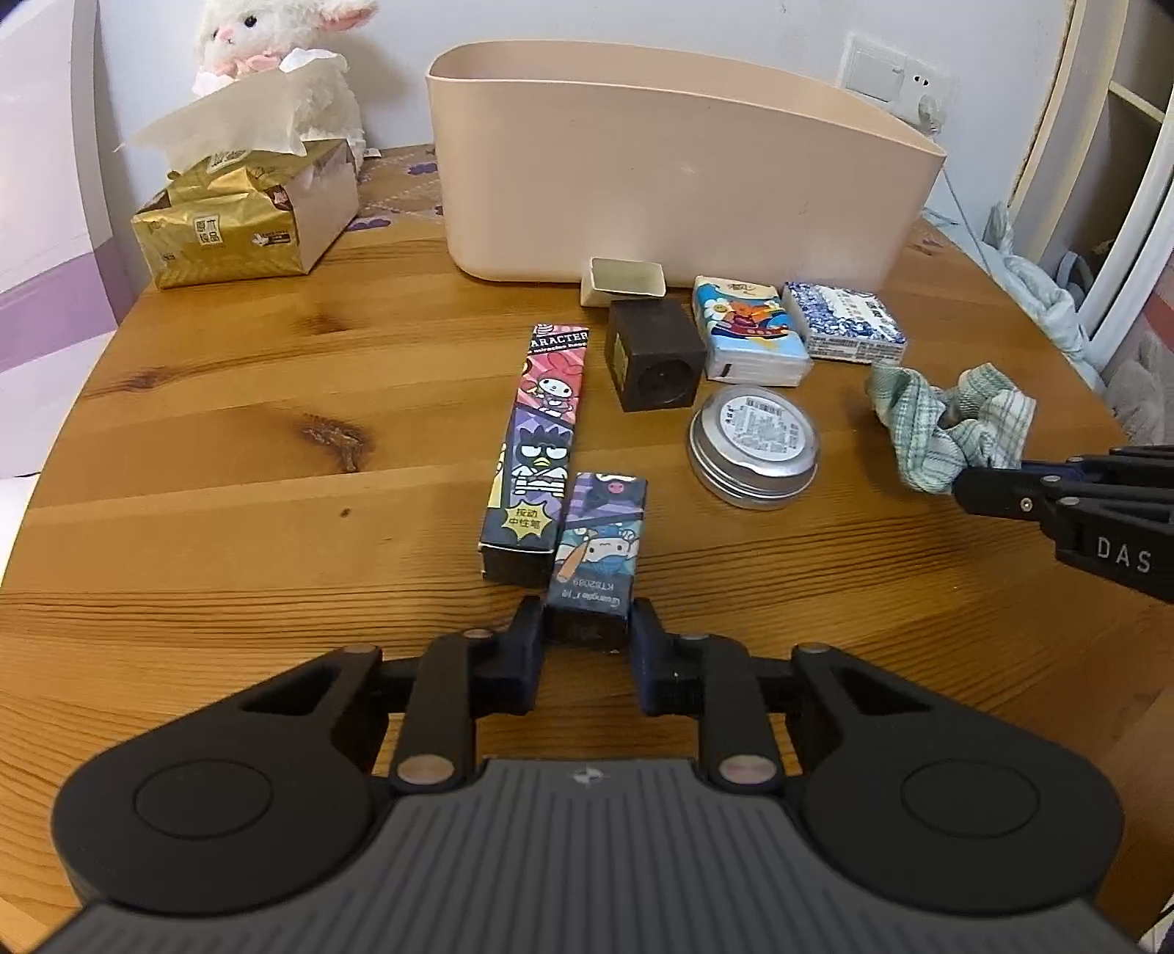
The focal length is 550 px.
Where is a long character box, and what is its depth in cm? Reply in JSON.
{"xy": [519, 531], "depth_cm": 16.2}
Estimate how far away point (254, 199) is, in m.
0.249
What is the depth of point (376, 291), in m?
0.280
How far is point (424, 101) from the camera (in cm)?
42.1
